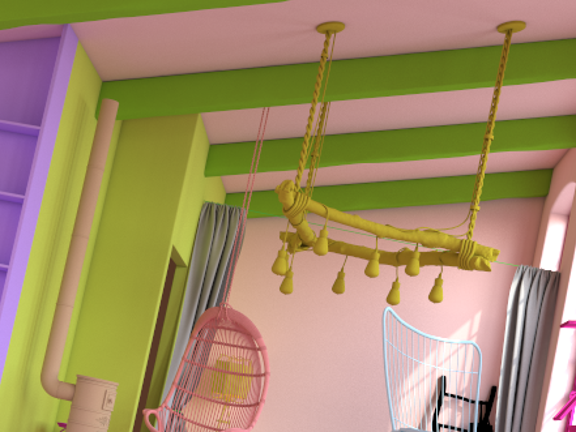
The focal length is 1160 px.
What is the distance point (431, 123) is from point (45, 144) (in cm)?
426

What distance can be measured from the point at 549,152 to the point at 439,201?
1.28m

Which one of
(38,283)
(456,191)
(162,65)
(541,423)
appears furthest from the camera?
(456,191)

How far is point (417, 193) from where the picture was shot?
12.8 m

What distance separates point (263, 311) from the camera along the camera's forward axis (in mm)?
12743

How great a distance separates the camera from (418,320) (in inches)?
499

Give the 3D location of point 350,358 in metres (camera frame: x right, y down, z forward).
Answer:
(0.68, 1.54, 12.62)

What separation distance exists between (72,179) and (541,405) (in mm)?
4685

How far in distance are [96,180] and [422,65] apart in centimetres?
255

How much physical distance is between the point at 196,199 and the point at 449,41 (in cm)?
300

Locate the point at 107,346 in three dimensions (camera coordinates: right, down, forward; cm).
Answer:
(-148, 107, 944)

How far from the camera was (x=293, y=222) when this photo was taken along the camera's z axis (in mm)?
8117

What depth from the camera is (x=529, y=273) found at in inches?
430

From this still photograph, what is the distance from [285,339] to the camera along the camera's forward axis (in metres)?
12.7

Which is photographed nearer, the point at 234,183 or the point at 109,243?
the point at 109,243

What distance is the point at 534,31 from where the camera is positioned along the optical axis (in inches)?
341

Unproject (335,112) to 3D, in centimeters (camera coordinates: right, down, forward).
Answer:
(39, -88, 1019)

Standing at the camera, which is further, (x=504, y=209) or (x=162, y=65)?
(x=504, y=209)

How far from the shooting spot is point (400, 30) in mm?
8385

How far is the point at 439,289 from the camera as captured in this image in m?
8.22

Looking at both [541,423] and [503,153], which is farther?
[503,153]

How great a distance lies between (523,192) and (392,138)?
251cm

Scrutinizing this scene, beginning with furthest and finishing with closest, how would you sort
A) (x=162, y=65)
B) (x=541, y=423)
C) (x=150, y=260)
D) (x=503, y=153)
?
(x=503, y=153) > (x=541, y=423) > (x=150, y=260) > (x=162, y=65)
